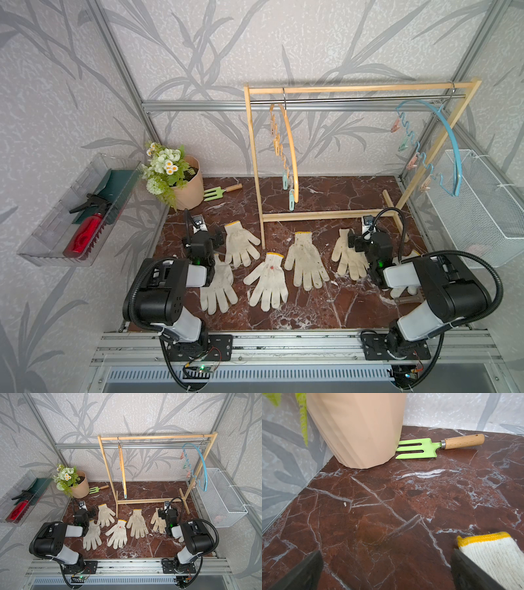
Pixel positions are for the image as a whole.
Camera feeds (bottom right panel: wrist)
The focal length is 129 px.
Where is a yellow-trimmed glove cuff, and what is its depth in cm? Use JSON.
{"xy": [481, 538], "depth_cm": 15.6}
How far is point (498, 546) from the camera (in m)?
0.152
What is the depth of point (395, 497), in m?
0.221
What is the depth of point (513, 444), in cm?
29.3
